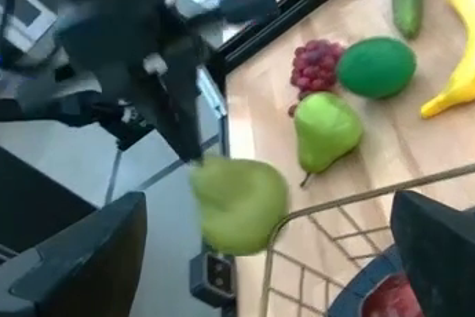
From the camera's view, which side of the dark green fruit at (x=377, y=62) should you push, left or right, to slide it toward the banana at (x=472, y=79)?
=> left
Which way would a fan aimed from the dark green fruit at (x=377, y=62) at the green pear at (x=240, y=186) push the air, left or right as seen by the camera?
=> left
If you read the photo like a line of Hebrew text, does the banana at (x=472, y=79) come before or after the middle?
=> before
